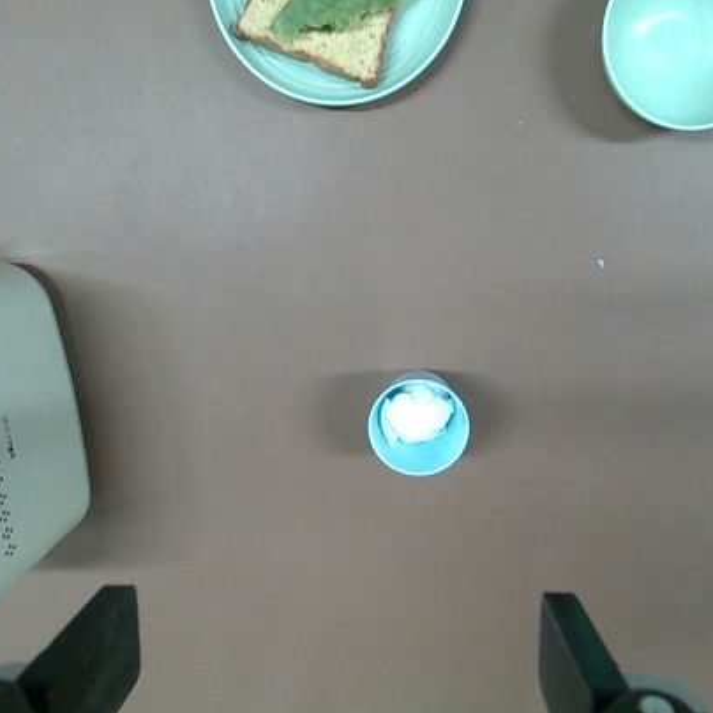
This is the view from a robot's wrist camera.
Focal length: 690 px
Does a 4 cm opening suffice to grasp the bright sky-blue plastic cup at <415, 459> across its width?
No.
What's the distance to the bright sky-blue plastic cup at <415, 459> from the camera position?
About 54.8 cm.
